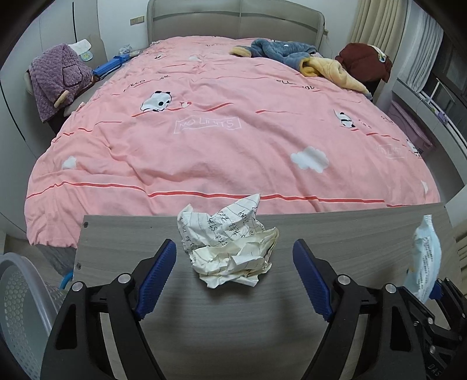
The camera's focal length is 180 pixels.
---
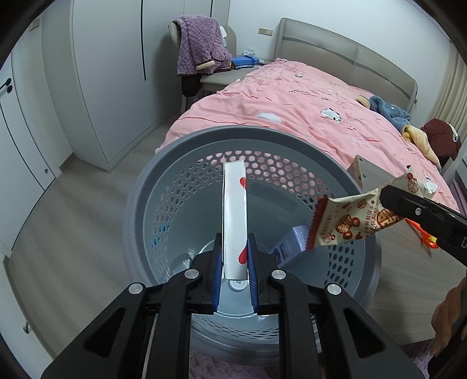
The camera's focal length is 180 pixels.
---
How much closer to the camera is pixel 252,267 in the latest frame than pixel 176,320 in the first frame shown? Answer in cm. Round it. 4 cm.
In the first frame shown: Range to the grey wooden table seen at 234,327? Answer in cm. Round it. About 12 cm.
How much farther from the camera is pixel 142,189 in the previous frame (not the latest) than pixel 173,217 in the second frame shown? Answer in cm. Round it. 6 cm.
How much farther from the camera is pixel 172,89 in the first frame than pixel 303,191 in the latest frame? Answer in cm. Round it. 18 cm.
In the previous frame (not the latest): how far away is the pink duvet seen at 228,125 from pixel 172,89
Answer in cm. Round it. About 27 cm.
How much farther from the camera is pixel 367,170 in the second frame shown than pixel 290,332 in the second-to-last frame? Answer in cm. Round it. 13 cm.
